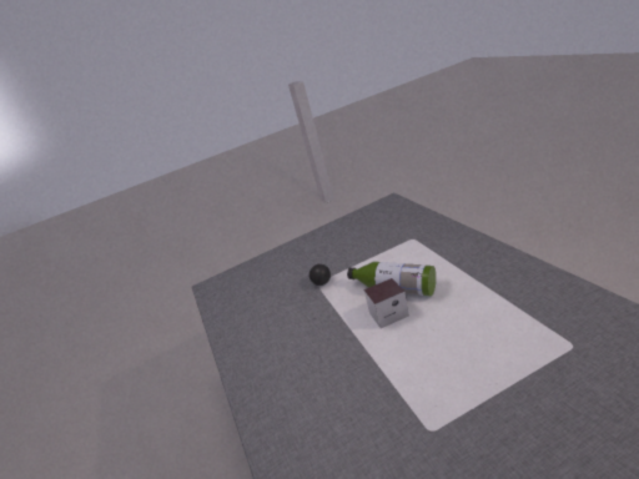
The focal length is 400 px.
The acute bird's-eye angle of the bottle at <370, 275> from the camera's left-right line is 27°.
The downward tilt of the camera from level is 29°.
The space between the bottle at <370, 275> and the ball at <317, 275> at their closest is 5.4 cm.
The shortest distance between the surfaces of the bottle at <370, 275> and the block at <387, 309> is 1.0 cm.
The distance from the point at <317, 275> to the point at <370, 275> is 14.3 cm.
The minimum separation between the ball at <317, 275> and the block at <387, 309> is 15.6 cm.
